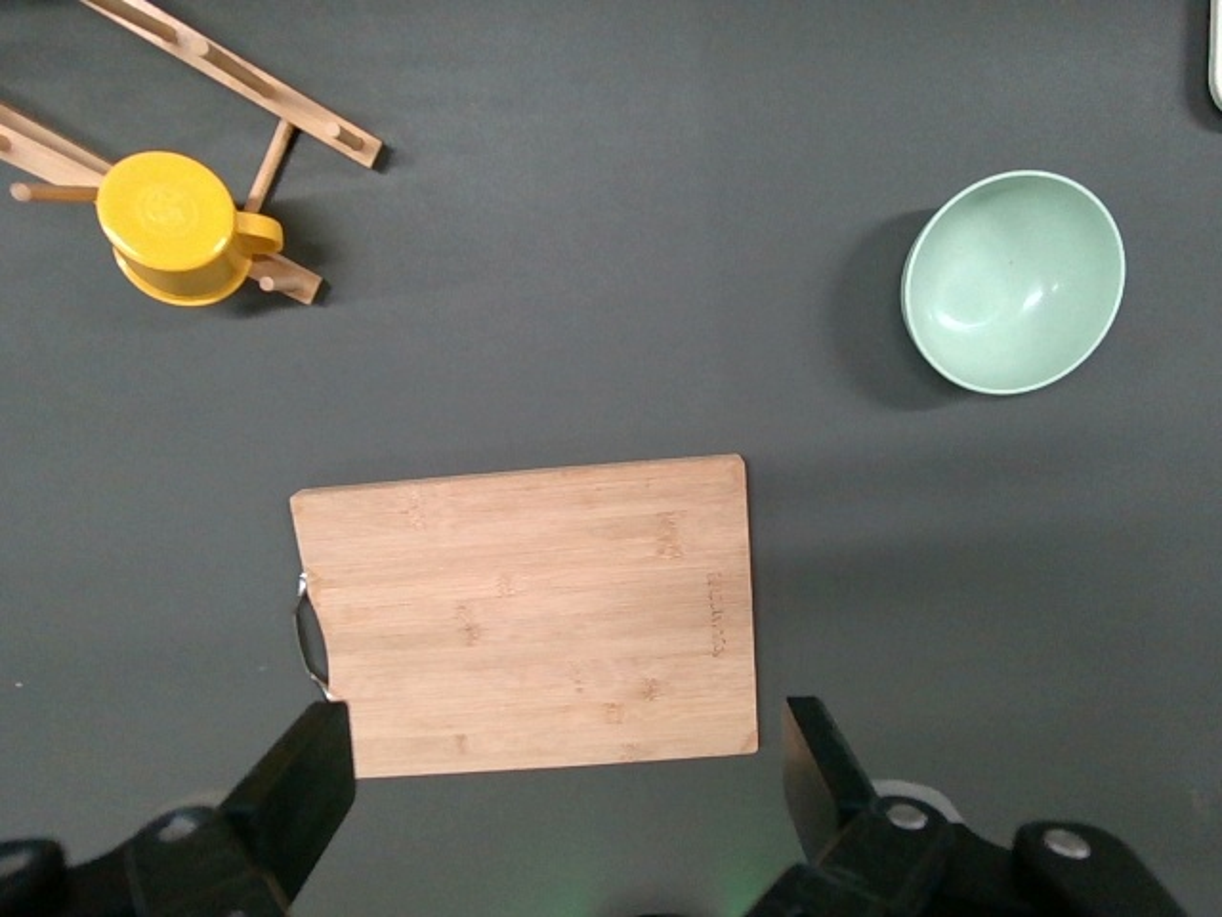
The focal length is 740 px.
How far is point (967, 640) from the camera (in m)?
0.57
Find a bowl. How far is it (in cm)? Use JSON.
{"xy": [1012, 287], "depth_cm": 49.5}
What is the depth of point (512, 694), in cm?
57.0
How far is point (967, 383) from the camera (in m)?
0.47
